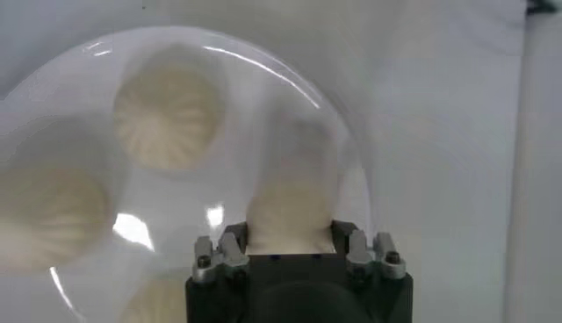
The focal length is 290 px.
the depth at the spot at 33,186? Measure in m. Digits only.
0.205

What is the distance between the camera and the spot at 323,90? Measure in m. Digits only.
0.279

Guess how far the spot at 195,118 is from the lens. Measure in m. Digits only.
0.233

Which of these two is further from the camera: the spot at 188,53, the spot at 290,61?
spot at 290,61

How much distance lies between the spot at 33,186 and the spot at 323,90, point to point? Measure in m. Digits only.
0.246

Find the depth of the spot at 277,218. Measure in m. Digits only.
0.224

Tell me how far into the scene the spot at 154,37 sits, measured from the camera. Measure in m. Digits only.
0.228

